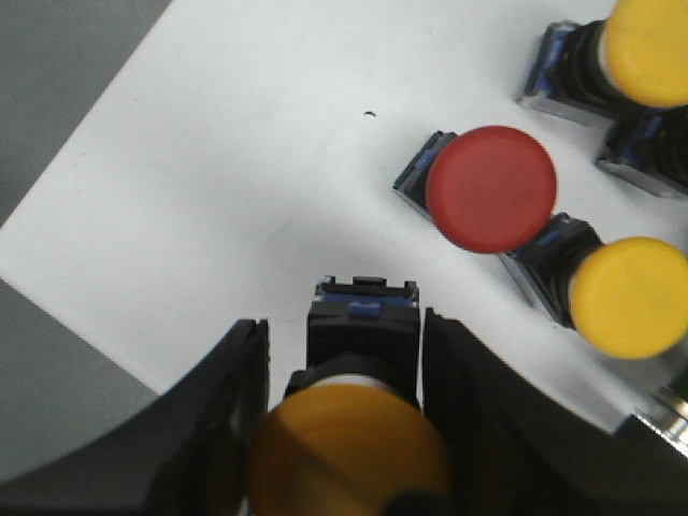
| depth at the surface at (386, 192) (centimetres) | 23.1 |
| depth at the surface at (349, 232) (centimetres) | 23.2 |
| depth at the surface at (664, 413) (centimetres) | 17.9 |
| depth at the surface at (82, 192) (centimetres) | 22.7 |
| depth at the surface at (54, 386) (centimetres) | 101.8 |
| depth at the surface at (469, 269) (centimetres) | 23.5 |
